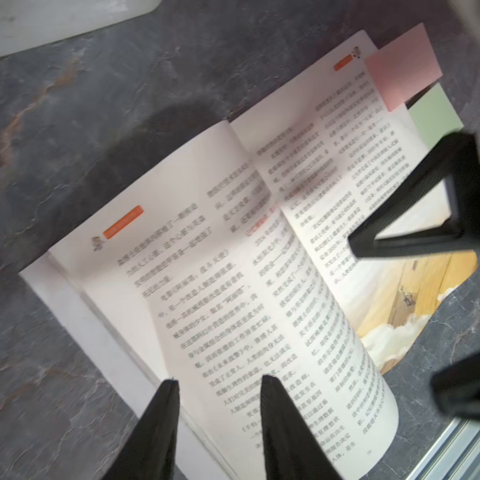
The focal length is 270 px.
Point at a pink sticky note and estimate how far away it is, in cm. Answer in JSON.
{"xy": [403, 65], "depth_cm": 27.0}
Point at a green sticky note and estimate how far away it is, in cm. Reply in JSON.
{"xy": [432, 112], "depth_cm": 28.1}
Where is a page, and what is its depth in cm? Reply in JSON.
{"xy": [189, 262], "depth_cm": 18.3}
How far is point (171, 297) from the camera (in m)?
0.188
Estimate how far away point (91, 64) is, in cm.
18.9
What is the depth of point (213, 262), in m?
0.182
